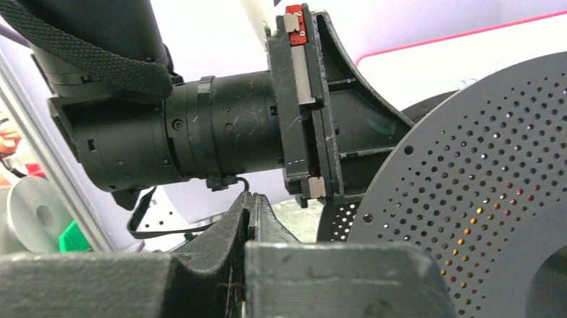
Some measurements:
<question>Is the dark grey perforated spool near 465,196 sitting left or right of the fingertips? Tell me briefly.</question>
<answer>Looks like right.</answer>
